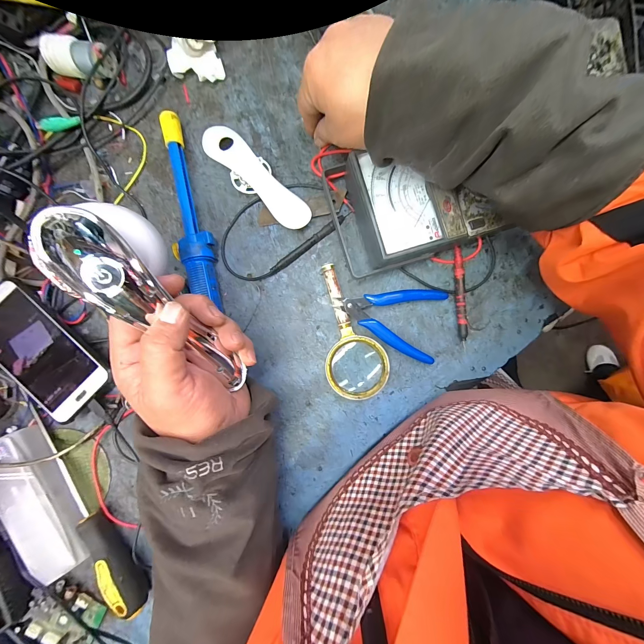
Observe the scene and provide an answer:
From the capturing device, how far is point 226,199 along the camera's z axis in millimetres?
322

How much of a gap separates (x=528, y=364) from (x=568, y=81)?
1.35 meters

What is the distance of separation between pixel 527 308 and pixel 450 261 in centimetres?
10.2

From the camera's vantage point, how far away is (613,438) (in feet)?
0.56

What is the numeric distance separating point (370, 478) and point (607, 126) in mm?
292

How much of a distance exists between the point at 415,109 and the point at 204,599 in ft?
1.24

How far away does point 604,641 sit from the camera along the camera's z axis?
0.375 feet

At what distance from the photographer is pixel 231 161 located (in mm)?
305

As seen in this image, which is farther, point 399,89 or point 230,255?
point 230,255

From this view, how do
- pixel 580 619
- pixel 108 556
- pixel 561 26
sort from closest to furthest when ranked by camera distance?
1. pixel 580 619
2. pixel 561 26
3. pixel 108 556

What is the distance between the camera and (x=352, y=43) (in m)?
0.21

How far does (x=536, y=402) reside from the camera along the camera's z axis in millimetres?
238

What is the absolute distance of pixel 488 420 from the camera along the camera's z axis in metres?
0.22

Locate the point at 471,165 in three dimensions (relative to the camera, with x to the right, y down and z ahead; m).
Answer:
(0.113, -0.118, 0.210)

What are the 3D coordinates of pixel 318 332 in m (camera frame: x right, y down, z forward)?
(-0.004, 0.012, 0.316)

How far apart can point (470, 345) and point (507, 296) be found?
0.07 m

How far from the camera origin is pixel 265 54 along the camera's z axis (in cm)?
32.6

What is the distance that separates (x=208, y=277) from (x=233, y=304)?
40mm

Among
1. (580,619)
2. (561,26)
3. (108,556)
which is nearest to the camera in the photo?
(580,619)

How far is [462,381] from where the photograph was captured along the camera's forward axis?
0.31 meters

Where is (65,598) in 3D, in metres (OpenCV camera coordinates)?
(-0.275, 0.295, 0.298)

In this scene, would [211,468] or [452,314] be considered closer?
[211,468]

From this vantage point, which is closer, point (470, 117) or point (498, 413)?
point (470, 117)
